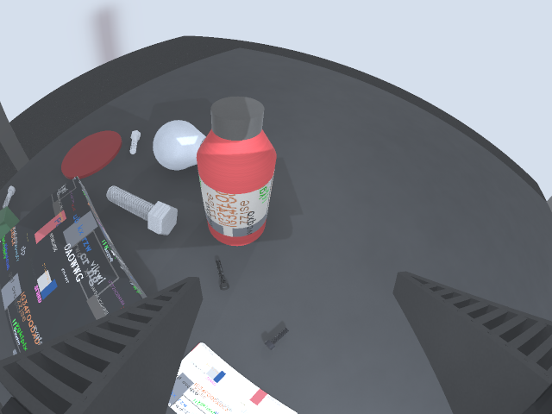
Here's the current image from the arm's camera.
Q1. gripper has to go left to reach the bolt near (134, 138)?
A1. yes

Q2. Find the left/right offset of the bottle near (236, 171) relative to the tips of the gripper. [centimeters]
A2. It's 3.3cm to the left.

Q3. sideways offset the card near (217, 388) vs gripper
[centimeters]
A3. 4.9cm to the left.

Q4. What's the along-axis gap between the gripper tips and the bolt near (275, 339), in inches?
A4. The bolt near (275, 339): 1.5in.

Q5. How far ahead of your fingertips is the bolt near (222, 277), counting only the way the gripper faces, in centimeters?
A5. Around 6.9cm forward.

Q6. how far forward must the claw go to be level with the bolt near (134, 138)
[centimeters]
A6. It's 18.1cm.

